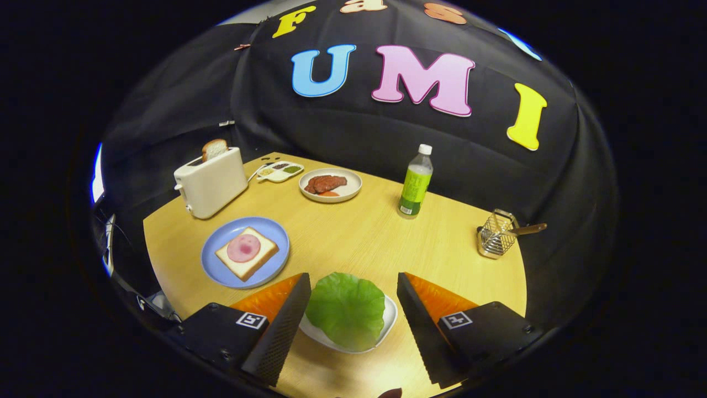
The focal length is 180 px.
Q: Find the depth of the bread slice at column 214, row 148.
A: approximately 14.9 in
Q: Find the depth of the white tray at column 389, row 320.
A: approximately 9.5 in
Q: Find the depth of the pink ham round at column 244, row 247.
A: approximately 12.3 in
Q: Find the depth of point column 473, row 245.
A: approximately 16.2 in
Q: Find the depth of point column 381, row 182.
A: approximately 26.1 in
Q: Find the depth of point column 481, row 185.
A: approximately 23.1 in
